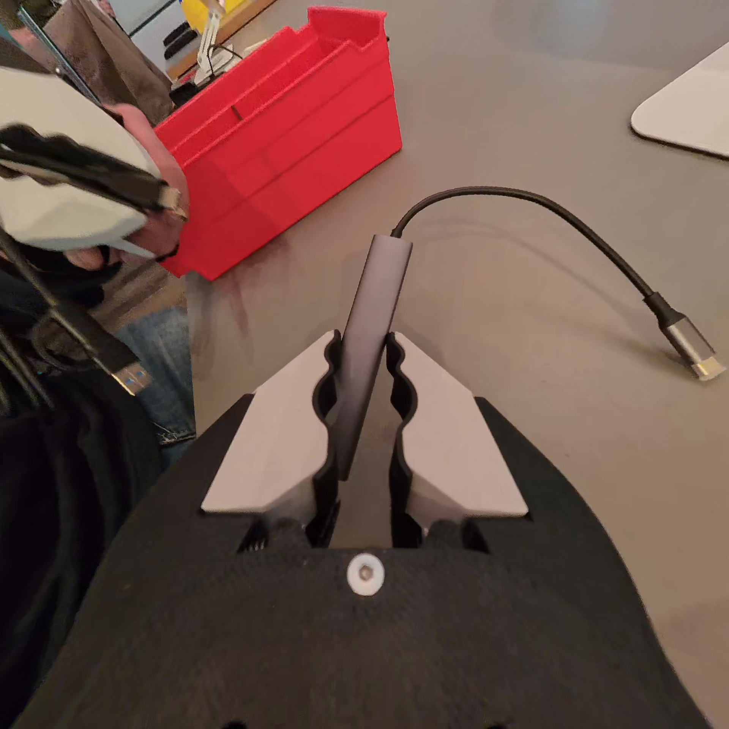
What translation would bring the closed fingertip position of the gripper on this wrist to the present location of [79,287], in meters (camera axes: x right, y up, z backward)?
(-0.230, 0.048, -0.095)

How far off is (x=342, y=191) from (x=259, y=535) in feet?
1.196

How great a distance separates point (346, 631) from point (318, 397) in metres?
0.060

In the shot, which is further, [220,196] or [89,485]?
[220,196]

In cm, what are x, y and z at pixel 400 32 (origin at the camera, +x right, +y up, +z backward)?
(6.1, 56.1, -51.7)

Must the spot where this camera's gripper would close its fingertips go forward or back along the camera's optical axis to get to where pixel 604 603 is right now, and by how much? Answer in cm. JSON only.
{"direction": "back", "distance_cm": 10.3}

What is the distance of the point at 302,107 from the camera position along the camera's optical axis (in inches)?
10.50

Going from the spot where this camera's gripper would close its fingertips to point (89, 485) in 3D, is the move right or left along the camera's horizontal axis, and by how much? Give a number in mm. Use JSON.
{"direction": "left", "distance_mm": 221}

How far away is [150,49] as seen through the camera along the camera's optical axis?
3241 mm

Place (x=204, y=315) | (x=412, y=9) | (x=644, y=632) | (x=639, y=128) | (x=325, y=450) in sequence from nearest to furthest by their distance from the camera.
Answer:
(x=644, y=632)
(x=325, y=450)
(x=639, y=128)
(x=204, y=315)
(x=412, y=9)

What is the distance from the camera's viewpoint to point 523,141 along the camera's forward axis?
267 millimetres

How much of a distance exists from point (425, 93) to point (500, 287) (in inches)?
12.93

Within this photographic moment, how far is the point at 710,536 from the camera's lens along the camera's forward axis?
11.9 centimetres

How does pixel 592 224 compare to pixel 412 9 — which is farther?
pixel 412 9

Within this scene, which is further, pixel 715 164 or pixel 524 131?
pixel 524 131

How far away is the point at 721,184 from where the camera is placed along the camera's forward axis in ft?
0.598

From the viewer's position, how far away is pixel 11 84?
0.407ft

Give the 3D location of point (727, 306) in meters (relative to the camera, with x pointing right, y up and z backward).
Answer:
(0.181, 0.029, -0.153)

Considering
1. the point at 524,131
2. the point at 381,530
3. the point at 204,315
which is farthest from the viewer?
the point at 204,315

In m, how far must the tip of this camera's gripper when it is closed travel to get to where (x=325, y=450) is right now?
0.085

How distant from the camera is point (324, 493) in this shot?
7.3cm

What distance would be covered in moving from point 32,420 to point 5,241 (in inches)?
8.81

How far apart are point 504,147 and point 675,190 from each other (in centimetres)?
13.7

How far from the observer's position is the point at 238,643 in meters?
0.042

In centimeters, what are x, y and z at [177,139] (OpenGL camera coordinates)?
(-24.5, 29.6, -40.2)

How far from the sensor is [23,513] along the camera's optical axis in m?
0.210

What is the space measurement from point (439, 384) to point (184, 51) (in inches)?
79.81
